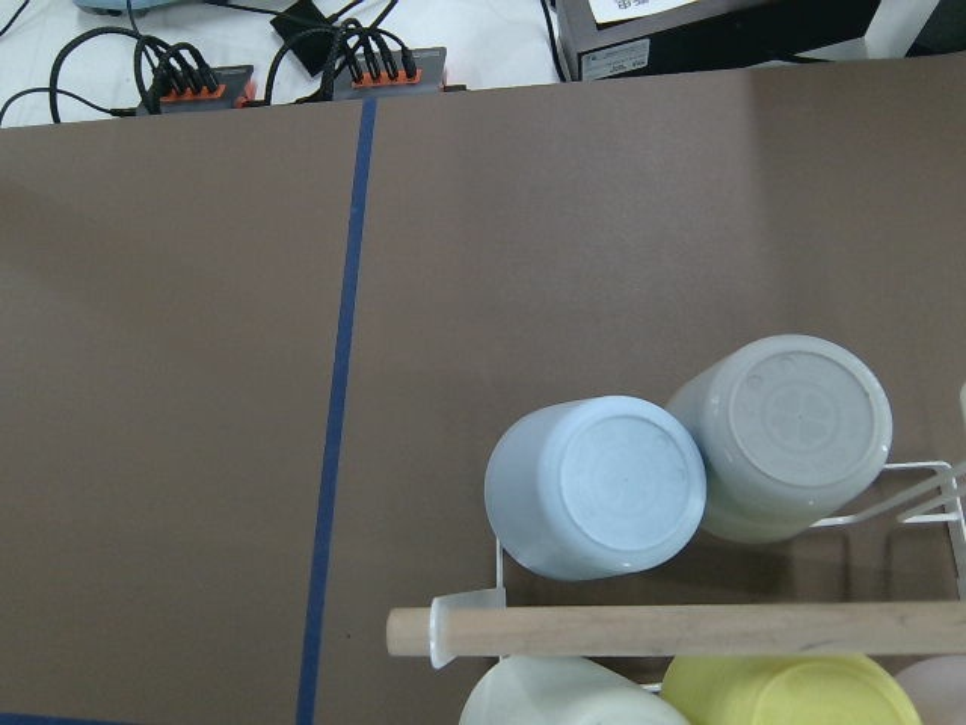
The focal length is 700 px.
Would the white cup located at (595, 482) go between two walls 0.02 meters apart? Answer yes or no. No.
